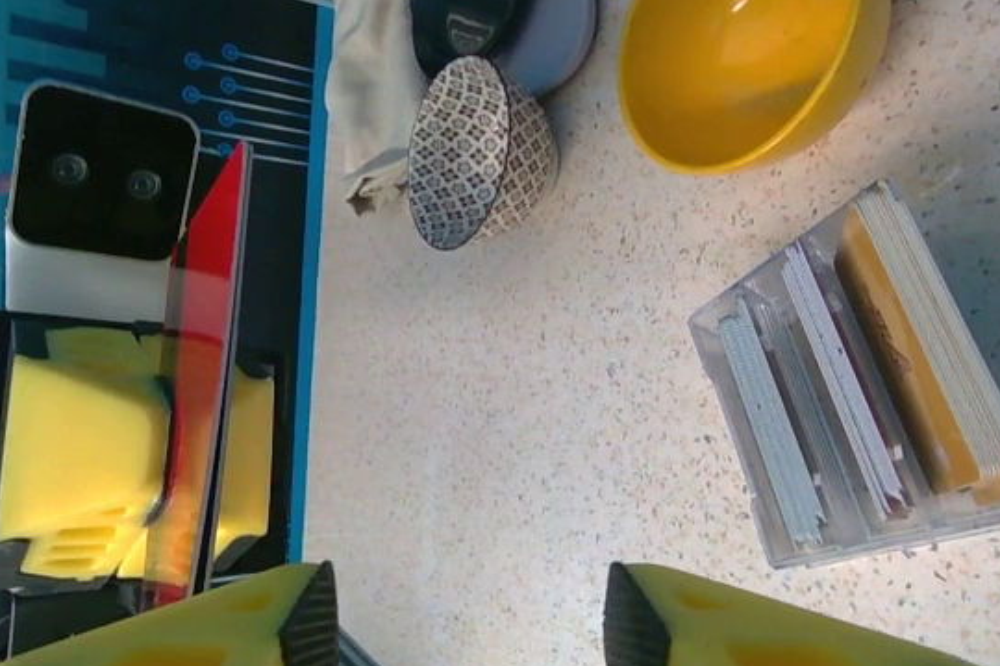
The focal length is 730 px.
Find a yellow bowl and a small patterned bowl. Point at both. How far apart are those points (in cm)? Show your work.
Yellow bowl: at (760, 12), depth ≈ 30.3 cm
Small patterned bowl: at (484, 163), depth ≈ 48.6 cm
Offset in the image plane ≈ 11.3 cm
Depth offset = 48.6 - 30.3 = 18.3 cm
Total distance = sqrt(offset in the image plane^2 + depth offset^2) = sqrt(11.3^2 + 18.3^2) = 21.5 cm
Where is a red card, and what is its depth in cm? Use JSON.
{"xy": [195, 520], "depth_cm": 11.9}
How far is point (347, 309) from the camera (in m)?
0.71
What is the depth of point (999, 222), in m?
0.25
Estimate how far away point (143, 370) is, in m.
0.15
